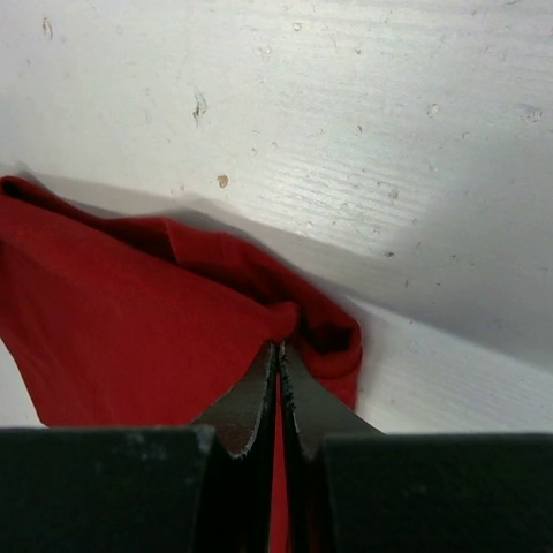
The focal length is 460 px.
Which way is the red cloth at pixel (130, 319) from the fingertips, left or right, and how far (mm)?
left by 72

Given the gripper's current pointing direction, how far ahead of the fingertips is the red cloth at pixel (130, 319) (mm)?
43

